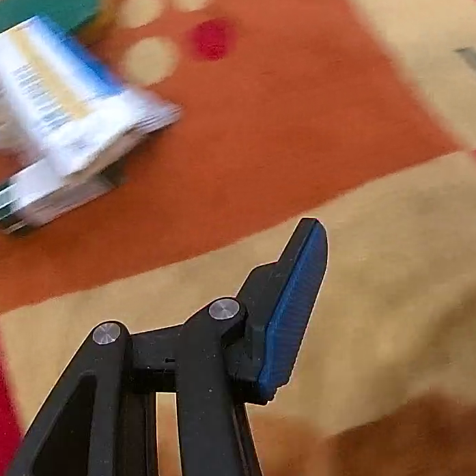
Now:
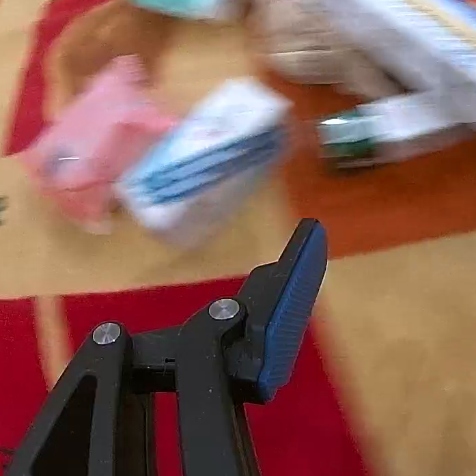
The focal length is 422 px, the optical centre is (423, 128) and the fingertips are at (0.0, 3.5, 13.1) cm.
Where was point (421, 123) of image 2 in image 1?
[38, 188]
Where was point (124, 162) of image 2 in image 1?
out of view
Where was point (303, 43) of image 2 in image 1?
out of view
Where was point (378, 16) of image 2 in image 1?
[11, 92]
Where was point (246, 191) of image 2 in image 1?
out of view
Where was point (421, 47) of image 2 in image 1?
[27, 118]
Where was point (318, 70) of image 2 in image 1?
[1, 143]
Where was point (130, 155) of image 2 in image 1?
out of view
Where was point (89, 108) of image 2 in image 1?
out of view
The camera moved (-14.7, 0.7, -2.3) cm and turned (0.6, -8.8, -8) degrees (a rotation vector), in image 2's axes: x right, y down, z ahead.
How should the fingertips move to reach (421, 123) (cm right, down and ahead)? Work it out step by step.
Match in image 1: (38, 188)
Lens distortion: too large to triangulate
Estimated depth ≈ 17.2 cm
Right of the camera = (x - centre x) * depth / focal length = (421 - 423) * 17.2 / 422 = -0.1 cm
Down from the camera = (y - centre y) * depth / focal length = (123 - 128) * 17.2 / 422 = -0.2 cm
Offset = (right, down, depth) - fingertips = (-0.1, -0.2, 17.2) - (0.0, 3.5, 13.1) = (-0.1, -3.7, 4.1) cm
Would the fingertips close on that exact spot? no
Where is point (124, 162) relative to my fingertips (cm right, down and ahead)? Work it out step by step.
Match in image 1: out of view, so can't triangulate
Estimated depth ≈ 14.8 cm
Right of the camera ≈ -12.9 cm
Down from the camera ≈ 1.4 cm
Offset = (right, down, depth) - fingertips = (-12.9, 1.4, 14.8) - (0.0, 3.5, 13.1) = (-12.9, -2.1, 1.7) cm
Would the fingertips close on that exact spot? no
